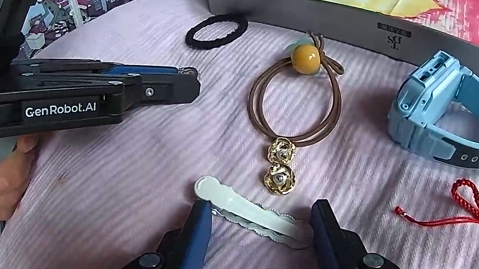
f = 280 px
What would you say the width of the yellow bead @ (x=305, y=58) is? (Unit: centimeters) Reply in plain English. The real width of the yellow bead @ (x=305, y=58) is roughly 1.7 centimeters.
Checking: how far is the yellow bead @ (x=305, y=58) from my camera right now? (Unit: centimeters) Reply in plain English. The yellow bead @ (x=305, y=58) has a depth from the camera of 15.7 centimeters.
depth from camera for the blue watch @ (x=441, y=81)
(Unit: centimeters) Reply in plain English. Measured from the camera, the blue watch @ (x=441, y=81) is 10.7 centimeters away.
